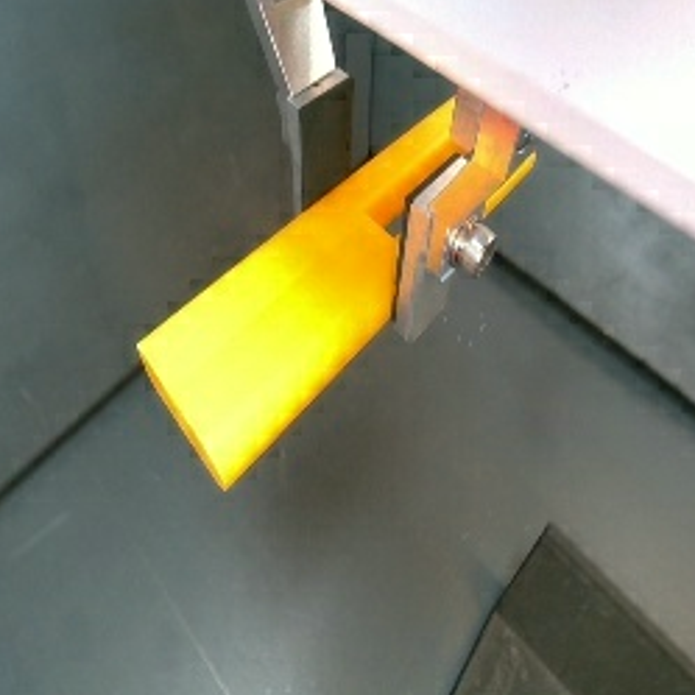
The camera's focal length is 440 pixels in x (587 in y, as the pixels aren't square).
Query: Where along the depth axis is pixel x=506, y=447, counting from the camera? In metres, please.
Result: 0.246m
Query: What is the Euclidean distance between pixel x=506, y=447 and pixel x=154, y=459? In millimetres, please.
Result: 195mm
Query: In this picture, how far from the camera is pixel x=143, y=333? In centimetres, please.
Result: 25.1cm
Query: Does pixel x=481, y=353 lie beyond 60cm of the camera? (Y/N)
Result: N
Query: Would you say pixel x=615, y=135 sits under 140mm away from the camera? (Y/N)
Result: Y
